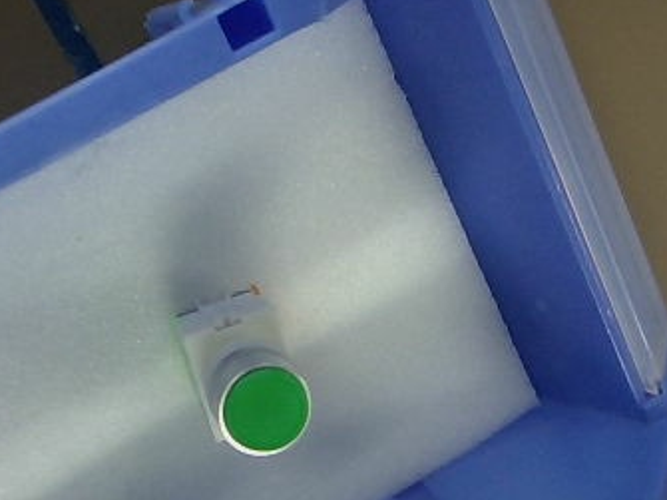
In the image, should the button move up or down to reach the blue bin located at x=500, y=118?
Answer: up
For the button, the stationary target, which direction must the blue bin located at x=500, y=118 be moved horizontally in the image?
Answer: left
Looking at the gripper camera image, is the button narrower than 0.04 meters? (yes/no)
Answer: Yes.
